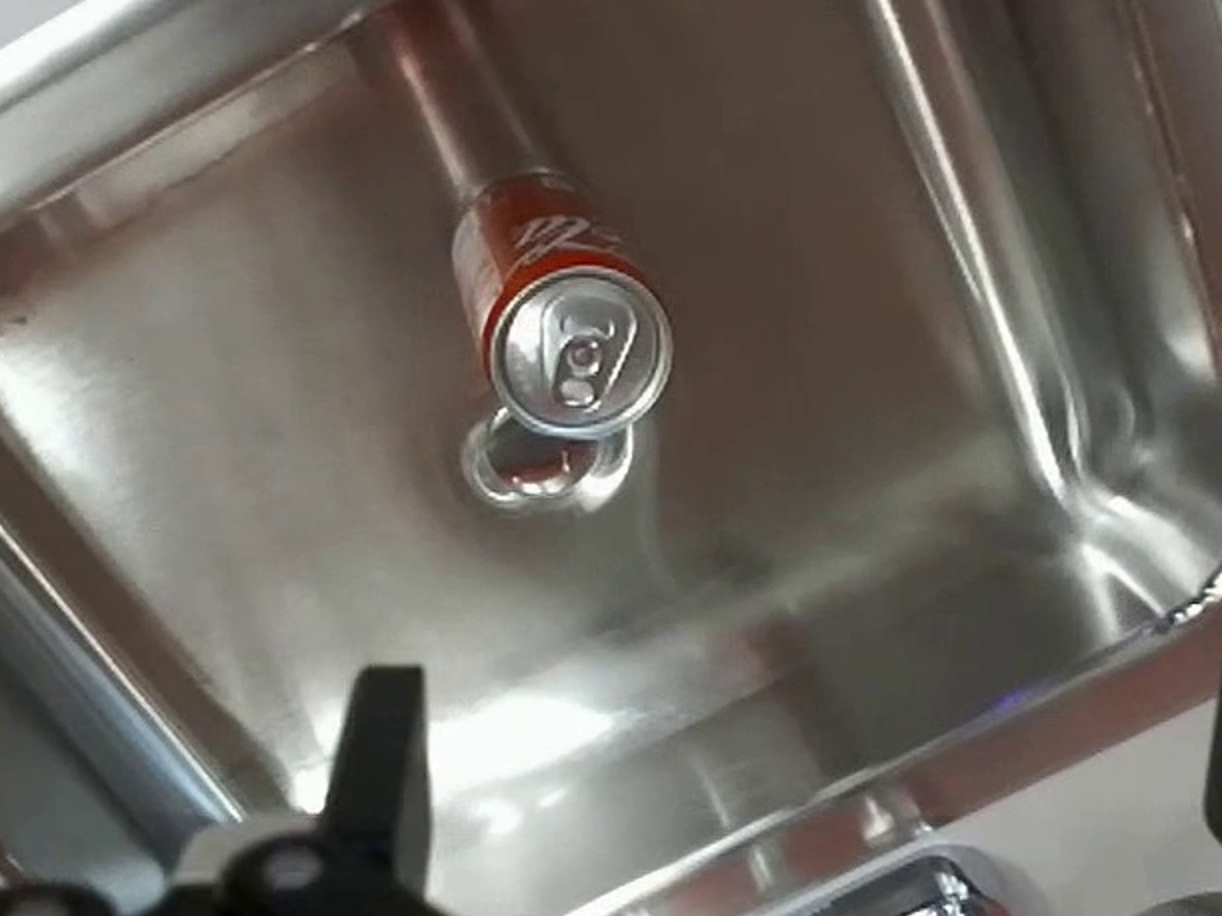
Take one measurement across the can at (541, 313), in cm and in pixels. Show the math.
Physical size ≈ 5.0 cm
Edges: (478, 345), (636, 266)
Size in the image = √((636 - 478)² + (345 - 266)²) = 177 px
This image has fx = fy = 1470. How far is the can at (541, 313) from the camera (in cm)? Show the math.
Distance = focal length × physical size / size in the image = 1470 × 5.0 / 177 = 41.5 cm
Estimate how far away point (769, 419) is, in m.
0.549
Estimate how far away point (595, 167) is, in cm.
49.6
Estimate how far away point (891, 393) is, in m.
0.548
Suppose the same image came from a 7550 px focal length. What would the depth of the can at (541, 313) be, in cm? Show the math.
Distance = focal length × physical size / size in the image = 7550 × 5.0 / 177 = 213.3 cm
